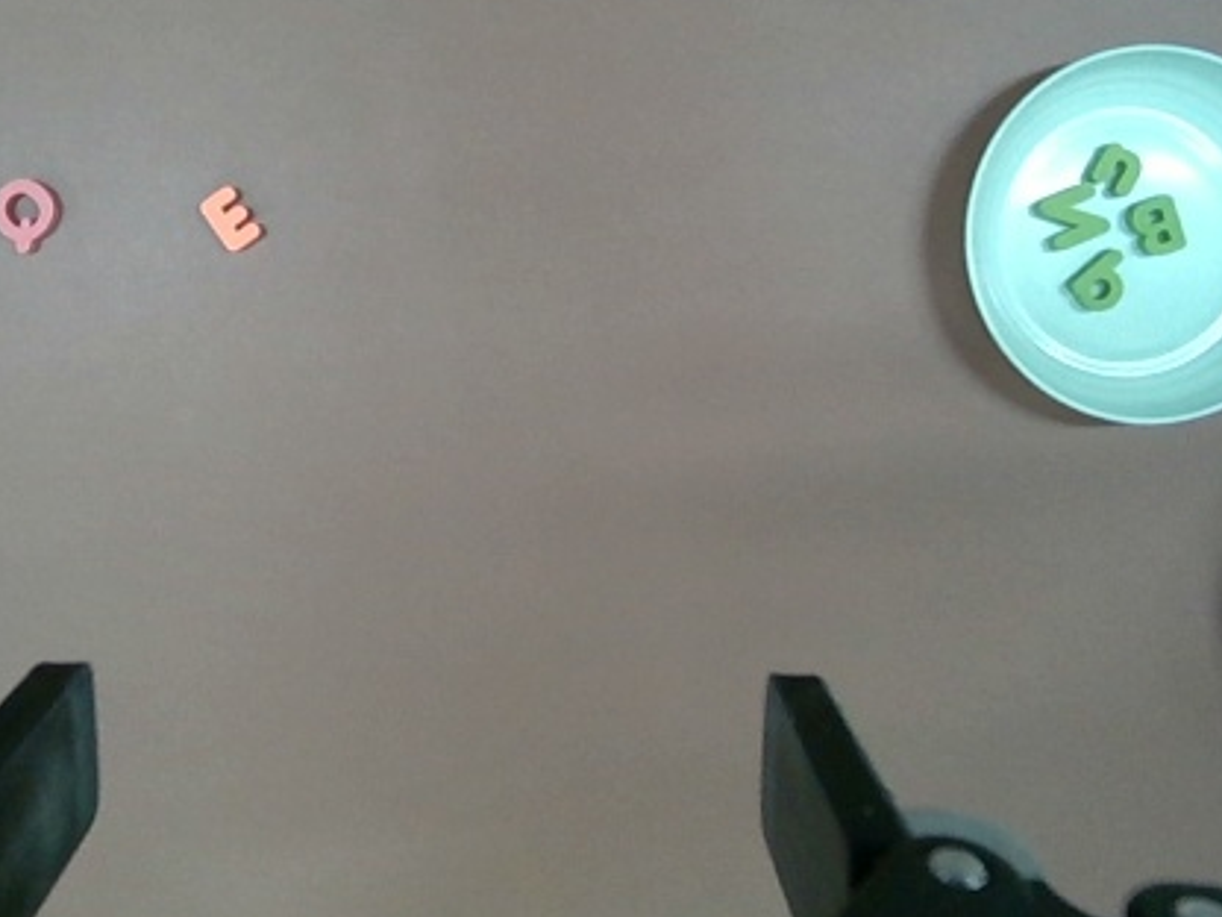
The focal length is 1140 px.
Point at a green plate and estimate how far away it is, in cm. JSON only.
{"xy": [1150, 224], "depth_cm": 60.6}
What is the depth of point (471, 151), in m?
0.613
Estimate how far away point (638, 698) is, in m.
0.620
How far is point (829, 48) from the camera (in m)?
0.614
